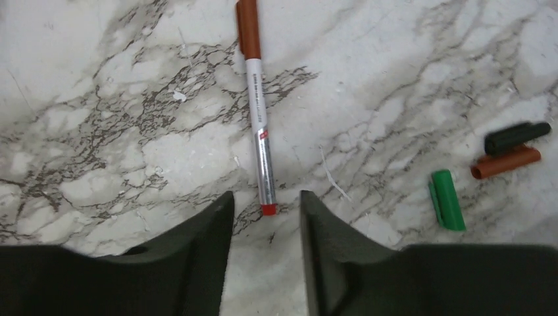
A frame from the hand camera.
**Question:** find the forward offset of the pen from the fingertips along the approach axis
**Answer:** 0.6 inches.

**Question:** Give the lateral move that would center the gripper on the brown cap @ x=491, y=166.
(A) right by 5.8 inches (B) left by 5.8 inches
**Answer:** A

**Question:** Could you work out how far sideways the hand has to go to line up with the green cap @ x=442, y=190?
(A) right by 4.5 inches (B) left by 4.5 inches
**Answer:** A

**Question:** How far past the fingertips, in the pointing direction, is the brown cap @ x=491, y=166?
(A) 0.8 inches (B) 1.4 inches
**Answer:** B

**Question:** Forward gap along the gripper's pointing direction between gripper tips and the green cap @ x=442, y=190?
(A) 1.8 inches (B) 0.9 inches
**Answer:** B

